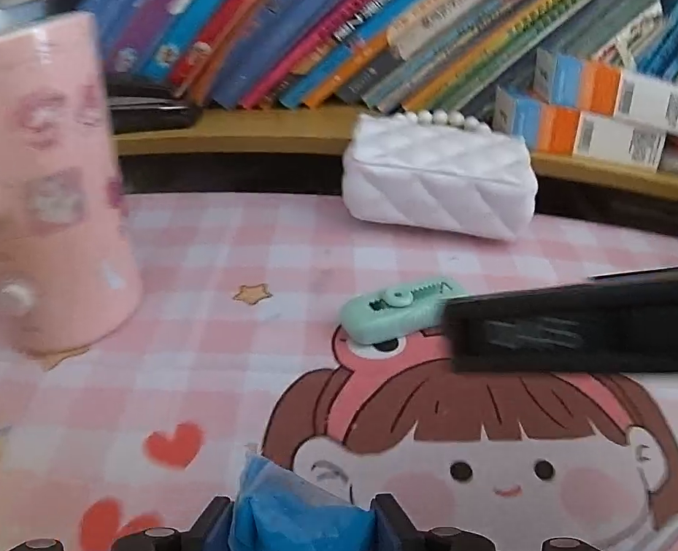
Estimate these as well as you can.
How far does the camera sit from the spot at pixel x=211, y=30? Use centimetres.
42.7

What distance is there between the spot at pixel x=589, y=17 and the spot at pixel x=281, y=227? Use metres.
0.324

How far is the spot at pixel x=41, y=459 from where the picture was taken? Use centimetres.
19.8

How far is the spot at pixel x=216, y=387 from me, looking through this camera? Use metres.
0.239

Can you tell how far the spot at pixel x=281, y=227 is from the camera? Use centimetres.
36.6

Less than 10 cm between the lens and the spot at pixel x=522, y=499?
No

